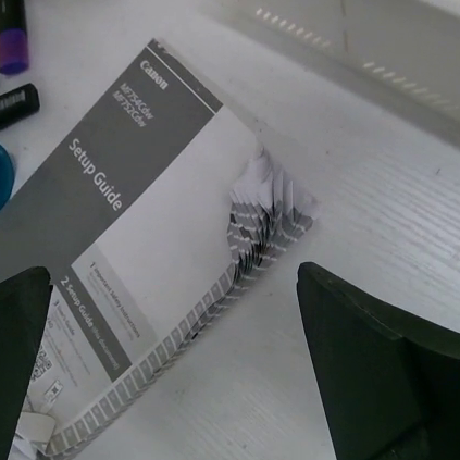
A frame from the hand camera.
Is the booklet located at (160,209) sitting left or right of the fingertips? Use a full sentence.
From the hand's current position, the booklet is to the left.

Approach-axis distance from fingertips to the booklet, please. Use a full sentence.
For the fingertips to be even with the booklet, the arm must advance 11 cm.

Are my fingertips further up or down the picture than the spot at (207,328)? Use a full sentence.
In the picture, the fingertips appear further up.

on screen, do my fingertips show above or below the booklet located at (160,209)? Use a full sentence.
The fingertips appear below the booklet located at (160,209) in the image.

